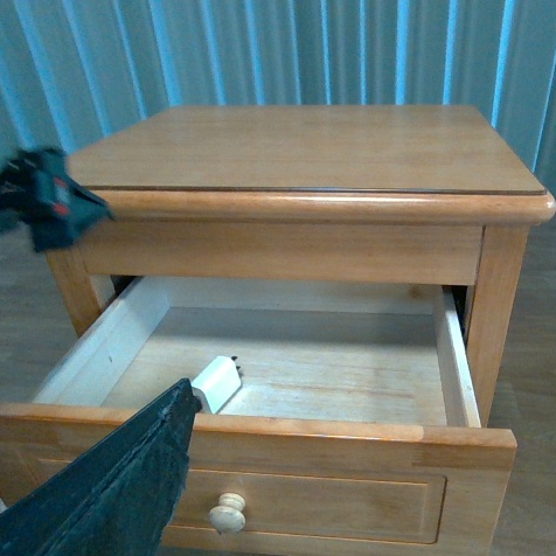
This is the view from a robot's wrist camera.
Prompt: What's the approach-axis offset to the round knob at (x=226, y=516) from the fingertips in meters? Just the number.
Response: 0.108

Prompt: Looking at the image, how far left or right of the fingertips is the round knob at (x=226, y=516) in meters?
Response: left 0.082

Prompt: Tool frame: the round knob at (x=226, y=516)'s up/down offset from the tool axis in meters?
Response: down 0.210

